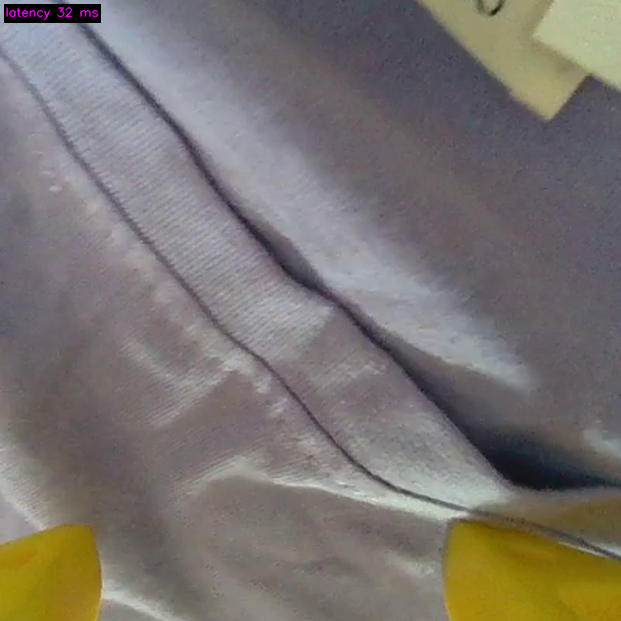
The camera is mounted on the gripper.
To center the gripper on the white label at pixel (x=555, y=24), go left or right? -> right
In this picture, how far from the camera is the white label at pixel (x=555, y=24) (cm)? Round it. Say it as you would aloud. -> six centimetres
